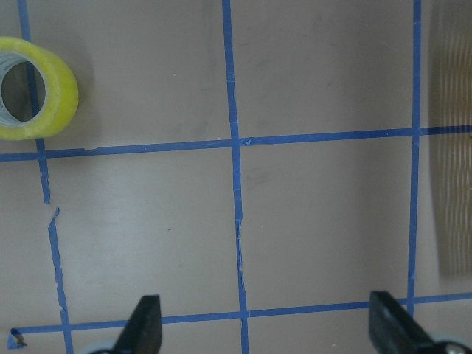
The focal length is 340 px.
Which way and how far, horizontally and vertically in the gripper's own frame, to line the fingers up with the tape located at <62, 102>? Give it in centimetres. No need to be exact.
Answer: 21 centimetres to the left / 11 centimetres up
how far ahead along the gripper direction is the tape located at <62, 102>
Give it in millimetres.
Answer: 233 millimetres
